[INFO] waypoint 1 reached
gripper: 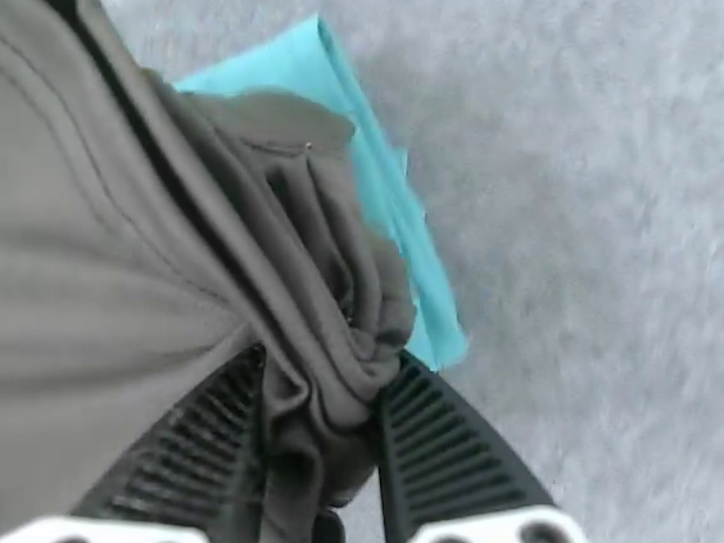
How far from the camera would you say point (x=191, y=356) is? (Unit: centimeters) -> 14.2 cm
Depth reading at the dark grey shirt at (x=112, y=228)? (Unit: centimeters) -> 13.5 cm
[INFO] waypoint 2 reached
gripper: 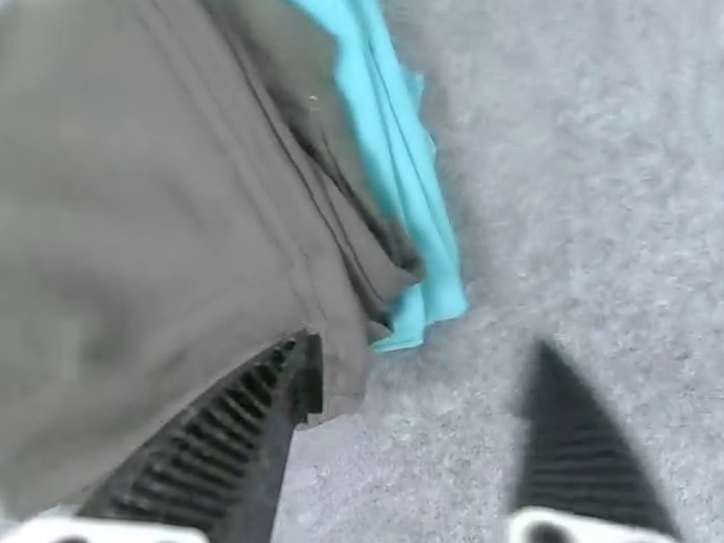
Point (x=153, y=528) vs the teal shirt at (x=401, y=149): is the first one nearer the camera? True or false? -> true
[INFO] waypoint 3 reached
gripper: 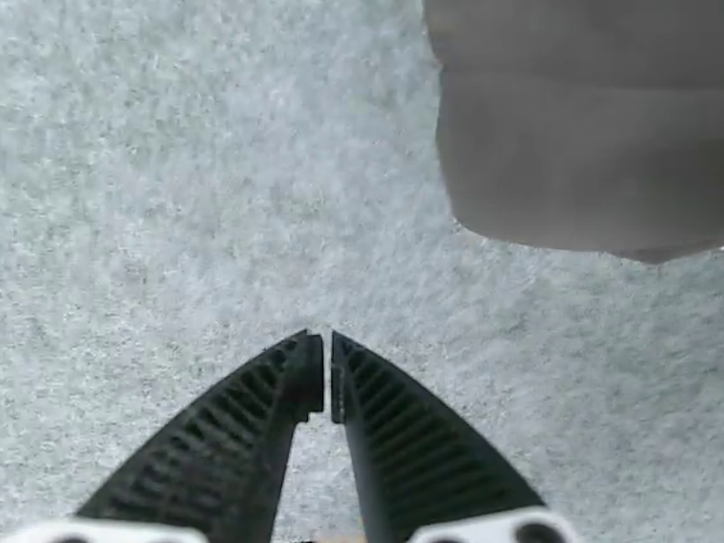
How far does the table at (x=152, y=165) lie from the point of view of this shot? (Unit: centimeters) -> 18.4 cm
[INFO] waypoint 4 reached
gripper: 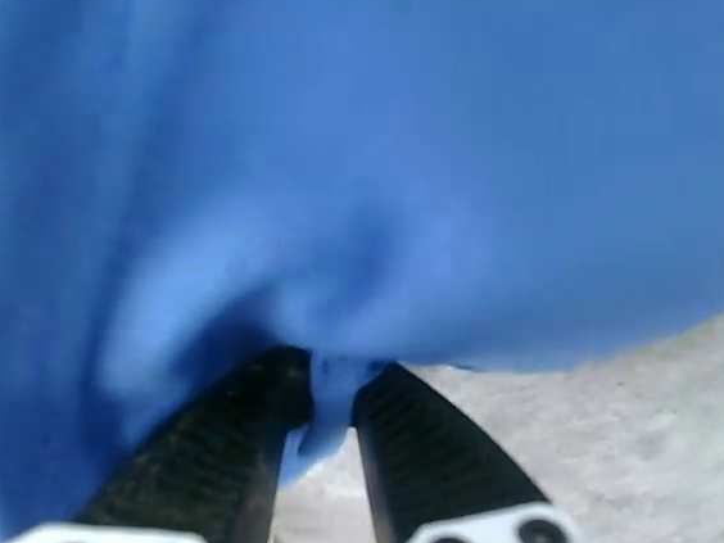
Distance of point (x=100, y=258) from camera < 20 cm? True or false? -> true
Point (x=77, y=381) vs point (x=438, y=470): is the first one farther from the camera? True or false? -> true
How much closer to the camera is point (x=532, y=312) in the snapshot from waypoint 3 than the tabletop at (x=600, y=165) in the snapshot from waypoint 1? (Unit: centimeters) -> 3.6 cm
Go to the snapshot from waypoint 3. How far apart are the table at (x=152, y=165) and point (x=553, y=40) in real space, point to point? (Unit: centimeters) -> 12.3 cm
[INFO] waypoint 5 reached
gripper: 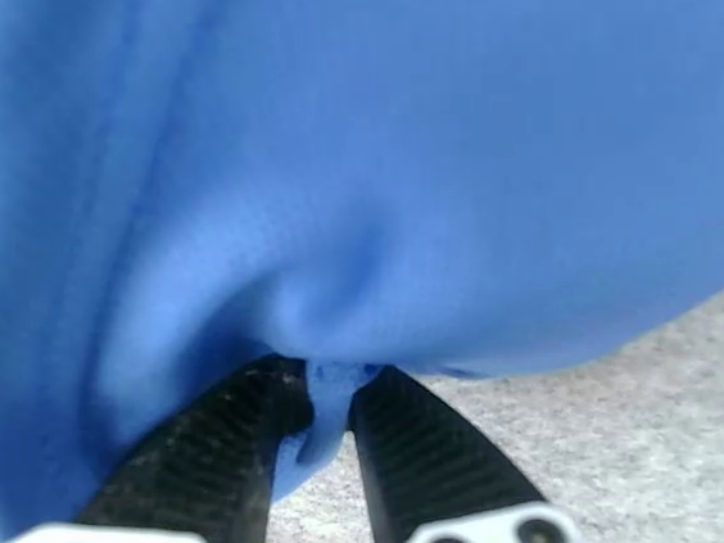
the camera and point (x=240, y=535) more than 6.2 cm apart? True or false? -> true
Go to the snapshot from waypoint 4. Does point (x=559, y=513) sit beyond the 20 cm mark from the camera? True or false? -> false
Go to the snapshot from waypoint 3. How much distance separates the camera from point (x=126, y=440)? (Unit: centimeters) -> 24.1 cm
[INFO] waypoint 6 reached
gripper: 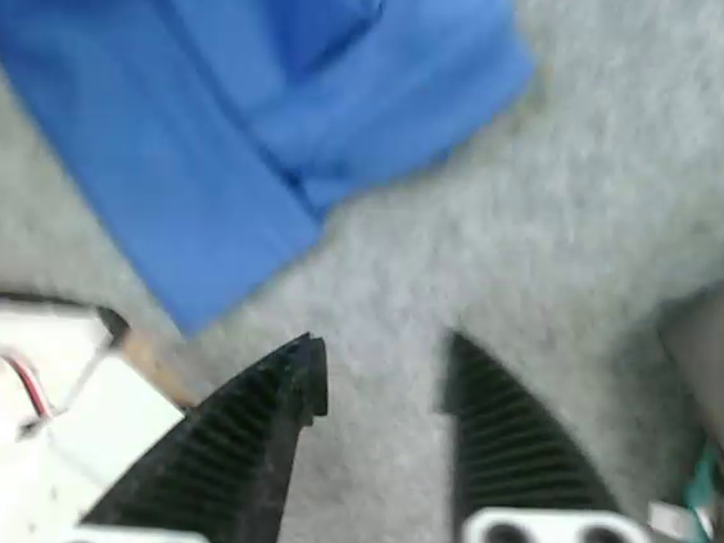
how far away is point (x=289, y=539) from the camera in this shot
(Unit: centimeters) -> 25.6 cm
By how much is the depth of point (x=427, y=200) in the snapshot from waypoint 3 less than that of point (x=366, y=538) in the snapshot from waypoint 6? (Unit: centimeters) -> 7.2 cm
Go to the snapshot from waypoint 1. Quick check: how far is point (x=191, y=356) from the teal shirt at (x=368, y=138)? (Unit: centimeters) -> 10.9 cm
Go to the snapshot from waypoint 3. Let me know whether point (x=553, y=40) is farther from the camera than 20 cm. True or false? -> false
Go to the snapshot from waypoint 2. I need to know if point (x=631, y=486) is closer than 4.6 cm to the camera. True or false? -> false
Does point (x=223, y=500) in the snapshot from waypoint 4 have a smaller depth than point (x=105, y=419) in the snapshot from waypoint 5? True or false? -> true
